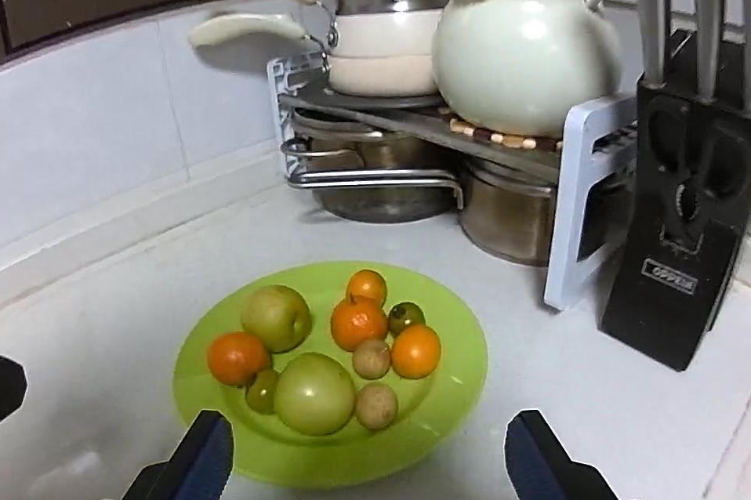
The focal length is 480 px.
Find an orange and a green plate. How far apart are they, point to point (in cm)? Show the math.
Orange: at (416, 349), depth ≈ 30.9 cm
Green plate: at (433, 405), depth ≈ 29.0 cm
Offset across the image ≈ 3.4 cm
Depth offset = 30.9 - 29.0 = 1.9 cm
Straight-line distance = sqrt(offset across the image^2 + depth offset^2) = sqrt(3.4^2 + 1.9^2) = 3.9 cm
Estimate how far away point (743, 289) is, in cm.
37.0
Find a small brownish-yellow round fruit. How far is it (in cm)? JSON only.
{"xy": [372, 360], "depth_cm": 31.0}
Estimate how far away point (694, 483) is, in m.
0.228
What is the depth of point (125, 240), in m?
0.511
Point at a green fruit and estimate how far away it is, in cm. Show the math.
Position in the image: (316, 388)
Edge pixels: (302, 433), (329, 357)
Size in pixels = sqrt((329 - 302)^2 + (433 - 357)^2) = 81 px
Real size ≈ 4.8 cm
Distance from the camera = focal length * real size / size in pixels = 480 * 4.8 / 81 = 28.4 cm
